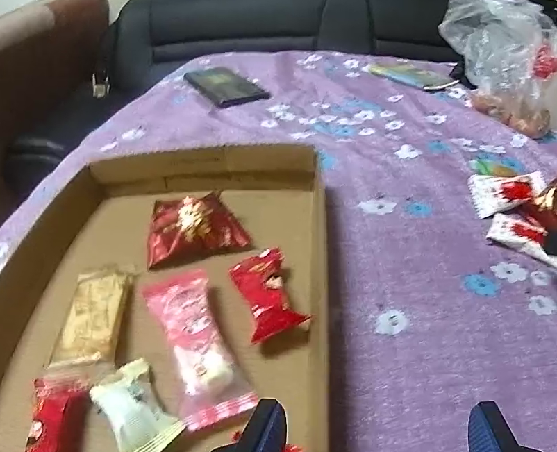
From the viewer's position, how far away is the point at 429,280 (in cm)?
26.2

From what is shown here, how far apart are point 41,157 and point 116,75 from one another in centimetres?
51.4

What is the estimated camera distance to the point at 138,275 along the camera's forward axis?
0.907ft

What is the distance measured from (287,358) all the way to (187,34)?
5.074ft

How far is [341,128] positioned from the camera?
0.46 m

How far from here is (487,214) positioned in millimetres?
313

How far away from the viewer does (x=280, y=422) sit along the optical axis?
0.10m

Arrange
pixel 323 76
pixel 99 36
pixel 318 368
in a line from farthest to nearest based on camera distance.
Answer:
pixel 99 36
pixel 323 76
pixel 318 368

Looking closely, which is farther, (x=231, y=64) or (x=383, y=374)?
(x=231, y=64)

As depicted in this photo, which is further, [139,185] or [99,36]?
[99,36]

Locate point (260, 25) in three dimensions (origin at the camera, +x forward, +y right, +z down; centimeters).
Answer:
(145.1, -9.8, -73.5)

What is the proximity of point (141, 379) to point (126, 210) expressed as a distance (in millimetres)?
183

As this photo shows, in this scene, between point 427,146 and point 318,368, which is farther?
point 427,146

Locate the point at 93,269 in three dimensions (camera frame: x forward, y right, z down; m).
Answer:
(0.289, -0.135, 0.025)

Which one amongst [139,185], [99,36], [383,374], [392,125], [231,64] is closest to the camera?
[383,374]

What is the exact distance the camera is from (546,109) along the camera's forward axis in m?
0.45

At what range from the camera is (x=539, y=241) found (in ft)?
0.90

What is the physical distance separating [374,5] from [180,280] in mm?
1456

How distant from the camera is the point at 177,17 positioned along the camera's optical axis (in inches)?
58.11

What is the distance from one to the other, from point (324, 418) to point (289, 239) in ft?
0.53

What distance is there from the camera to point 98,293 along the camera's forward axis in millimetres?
248

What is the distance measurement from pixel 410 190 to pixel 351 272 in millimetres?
119

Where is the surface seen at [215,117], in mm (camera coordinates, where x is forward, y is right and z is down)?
(488, -76, -127)
